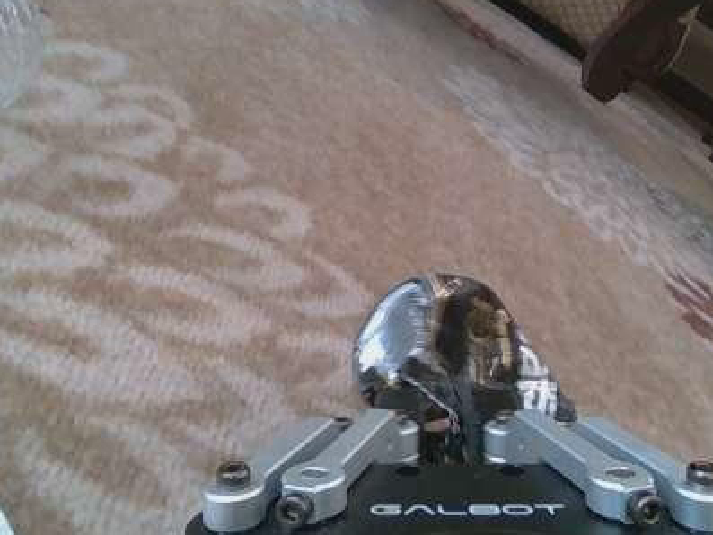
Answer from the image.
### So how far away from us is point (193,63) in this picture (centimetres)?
Approximately 42.9 centimetres.

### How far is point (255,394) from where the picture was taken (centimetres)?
Estimated at 24.2 centimetres.

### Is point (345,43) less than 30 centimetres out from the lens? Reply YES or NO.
NO

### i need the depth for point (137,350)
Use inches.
Its depth is about 9.0 inches.

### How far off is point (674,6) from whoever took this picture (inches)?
Maybe 50.7 inches.

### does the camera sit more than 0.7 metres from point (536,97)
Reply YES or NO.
YES

